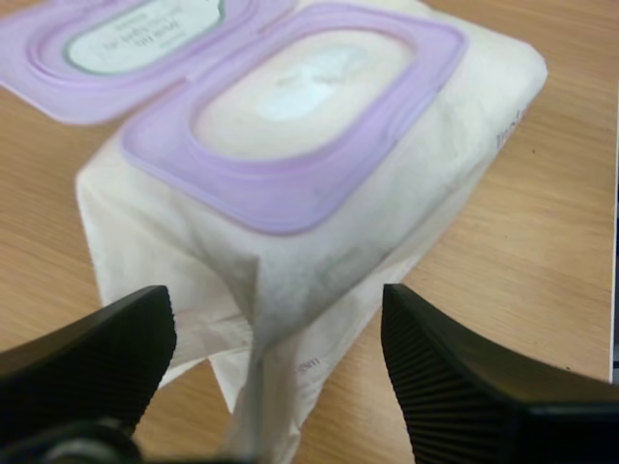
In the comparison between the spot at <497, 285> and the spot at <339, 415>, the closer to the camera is the spot at <339, 415>.
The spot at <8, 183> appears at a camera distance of 18.0 cm.
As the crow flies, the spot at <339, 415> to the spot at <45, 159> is 18.5 cm.
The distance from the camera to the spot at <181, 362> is 14.3 cm.
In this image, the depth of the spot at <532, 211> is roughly 19.4 cm.
